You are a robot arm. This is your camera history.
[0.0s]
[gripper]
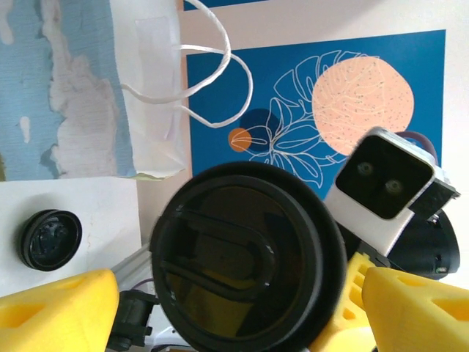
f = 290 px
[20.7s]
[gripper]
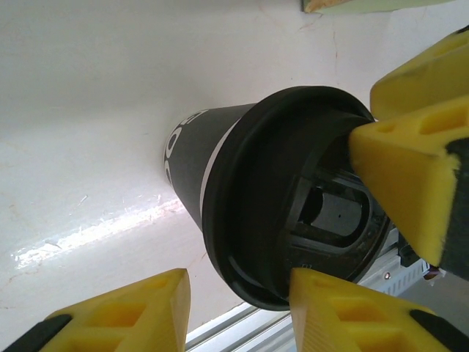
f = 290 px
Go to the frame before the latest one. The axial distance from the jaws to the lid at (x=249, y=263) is 2 cm.
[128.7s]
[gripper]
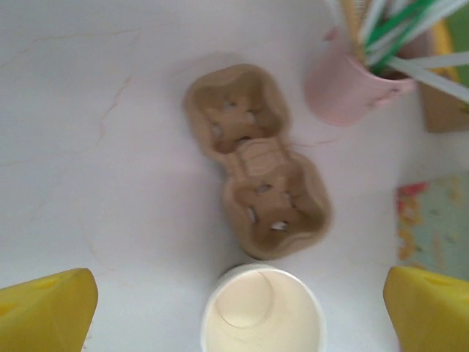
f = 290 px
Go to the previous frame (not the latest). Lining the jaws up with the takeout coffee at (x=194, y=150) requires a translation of 2 cm to the left and 3 cm up.
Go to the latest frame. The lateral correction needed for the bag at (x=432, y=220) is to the right.
